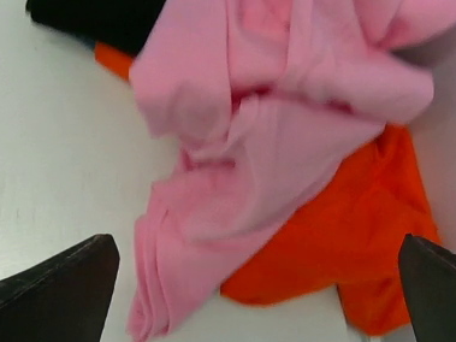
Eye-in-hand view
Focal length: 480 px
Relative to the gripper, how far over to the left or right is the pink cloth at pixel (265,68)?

right by 0.5 centimeters

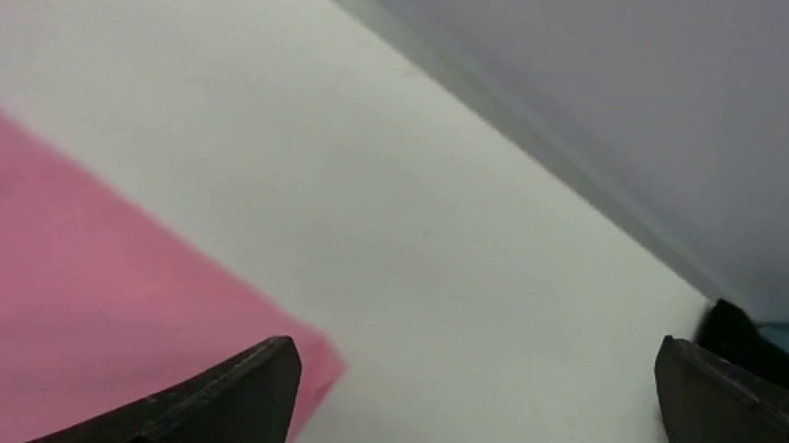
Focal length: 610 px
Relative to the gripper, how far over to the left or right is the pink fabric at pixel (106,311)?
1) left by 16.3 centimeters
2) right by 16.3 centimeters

1) left by 16.3 centimeters

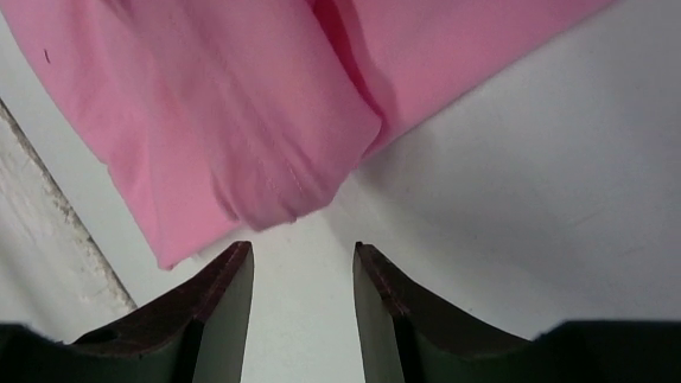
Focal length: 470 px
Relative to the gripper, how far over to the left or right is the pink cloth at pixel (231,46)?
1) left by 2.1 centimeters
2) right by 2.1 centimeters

1) left by 2.1 centimeters

